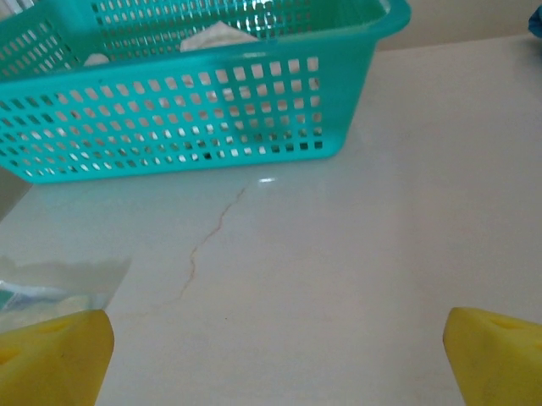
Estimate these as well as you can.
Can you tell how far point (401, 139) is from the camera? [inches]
10.5
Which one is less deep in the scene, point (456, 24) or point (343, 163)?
point (343, 163)
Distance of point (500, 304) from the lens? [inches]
6.4
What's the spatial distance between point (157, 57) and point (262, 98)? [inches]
2.5
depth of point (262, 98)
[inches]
8.0
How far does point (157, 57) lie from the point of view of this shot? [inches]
6.9
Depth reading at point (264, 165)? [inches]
10.6
